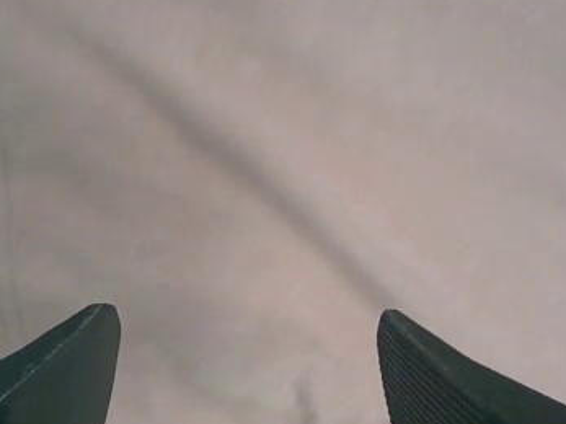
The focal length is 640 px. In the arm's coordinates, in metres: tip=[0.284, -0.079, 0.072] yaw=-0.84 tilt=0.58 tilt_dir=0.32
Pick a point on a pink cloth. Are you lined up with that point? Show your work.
Pink cloth: pixel (287, 93)
Where the gripper would land: (195, 235)
Gap right in the picture: about 0.029 m
Gap up in the picture: about 0.045 m
Picture right, in the arm's axes = (cos(yaw), sin(yaw)) = (cos(-0.84), sin(-0.84)) = (0.667, -0.745)
Picture up, in the arm's axes = (-sin(yaw), cos(yaw)) = (0.745, 0.667)
Move = gap right * picture right + gap up * picture up = 0.029 * (0.667, -0.745) + 0.045 * (0.745, 0.667) = (0.053, 0.008) m
Goal = tip + move = (0.284, -0.079) + (0.053, 0.008) = (0.337, -0.071) m
Length of the move = sqrt(0.053^2 + 0.008^2) = 0.054 m
Lined up (within 0.02 m)? 0.054 >= 0.02, so no
